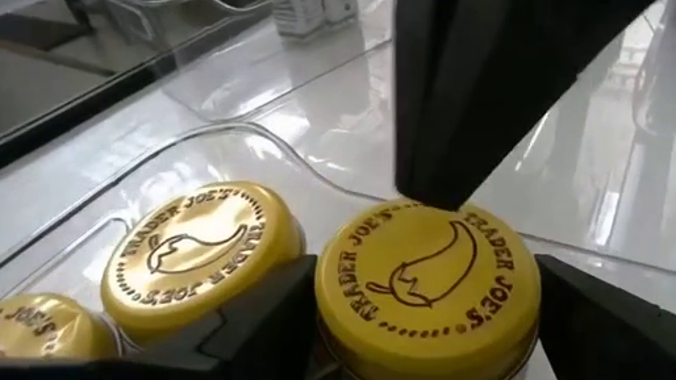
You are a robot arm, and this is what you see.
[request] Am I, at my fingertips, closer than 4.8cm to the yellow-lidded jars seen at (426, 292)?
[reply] Yes.
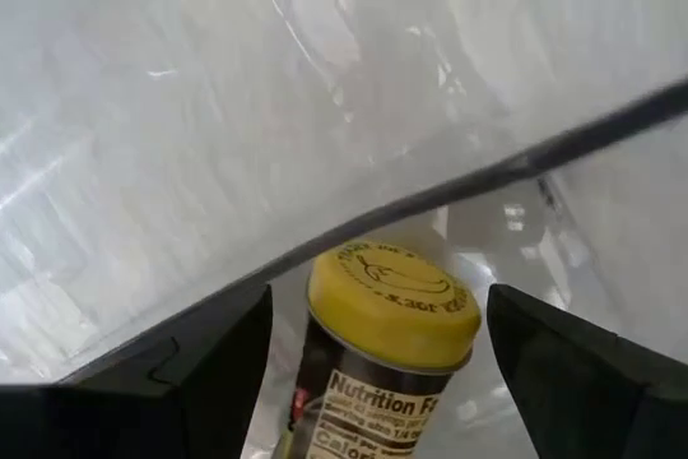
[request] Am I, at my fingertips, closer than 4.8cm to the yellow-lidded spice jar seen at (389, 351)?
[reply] Yes.
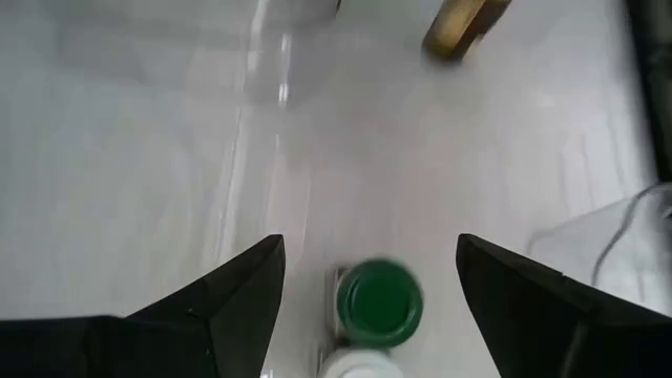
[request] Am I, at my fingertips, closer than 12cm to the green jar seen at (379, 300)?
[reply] Yes.
